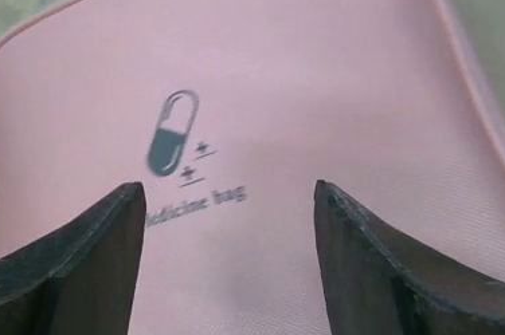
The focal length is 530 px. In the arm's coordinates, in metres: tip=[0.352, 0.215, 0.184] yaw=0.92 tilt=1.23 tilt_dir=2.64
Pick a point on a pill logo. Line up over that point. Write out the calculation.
Pill logo: pixel (180, 109)
Spot straight below the gripper: (293, 224)
Offset right in the picture: about -0.049 m
Offset up in the picture: about 0.054 m
Picture right, in the arm's axes = (cos(yaw), sin(yaw)) = (cos(0.92), sin(0.92)) = (0.606, 0.796)
Picture up, in the arm's axes = (-sin(yaw), cos(yaw)) = (-0.796, 0.606)
Move = offset right * picture right + offset up * picture up = -0.049 * (0.606, 0.796) + 0.054 * (-0.796, 0.606) = (-0.073, -0.006) m
Target = tip + move = (0.352, 0.215) + (-0.073, -0.006) = (0.279, 0.209) m
Distance to move = sqrt((-0.073)^2 + (-0.006)^2) = 0.073 m
Already lined up (within 0.02 m)? 0.073 >= 0.02, so no
